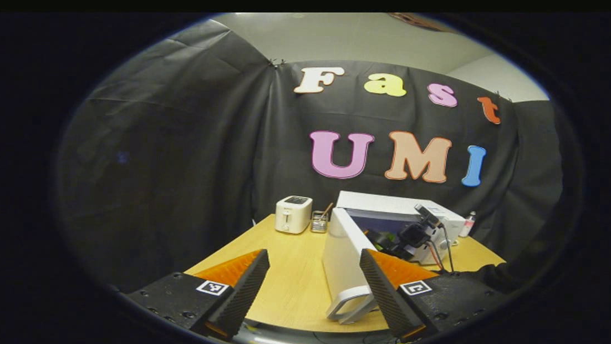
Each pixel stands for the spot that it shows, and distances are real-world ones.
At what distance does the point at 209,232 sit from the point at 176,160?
1.333 feet

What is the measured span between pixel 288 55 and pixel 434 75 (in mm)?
916

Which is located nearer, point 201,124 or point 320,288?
point 320,288

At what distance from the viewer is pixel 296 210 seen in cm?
68.5

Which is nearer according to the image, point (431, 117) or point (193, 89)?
point (193, 89)

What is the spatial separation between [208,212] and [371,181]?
0.791 m

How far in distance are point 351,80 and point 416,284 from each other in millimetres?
987

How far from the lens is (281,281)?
399 mm

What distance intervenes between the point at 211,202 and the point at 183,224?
17.9cm

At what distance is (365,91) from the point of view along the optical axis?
2.614 ft

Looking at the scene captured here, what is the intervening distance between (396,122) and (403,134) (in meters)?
0.077

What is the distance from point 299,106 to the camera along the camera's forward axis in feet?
2.855

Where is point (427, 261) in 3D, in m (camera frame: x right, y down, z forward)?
(0.418, 0.342, 0.426)

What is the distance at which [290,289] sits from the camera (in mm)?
363

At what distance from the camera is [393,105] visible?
77.5 cm

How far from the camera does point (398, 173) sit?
2.605 feet

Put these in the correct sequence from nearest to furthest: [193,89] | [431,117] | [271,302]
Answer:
[271,302], [193,89], [431,117]

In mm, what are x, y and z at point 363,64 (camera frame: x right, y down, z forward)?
(309, -697, 778)

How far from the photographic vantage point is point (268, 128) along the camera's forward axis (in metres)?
0.901

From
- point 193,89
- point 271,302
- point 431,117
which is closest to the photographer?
point 271,302

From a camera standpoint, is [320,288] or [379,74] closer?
[320,288]

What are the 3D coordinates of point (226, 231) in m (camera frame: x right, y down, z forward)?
(-0.412, 0.336, 0.796)

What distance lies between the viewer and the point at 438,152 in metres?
0.733
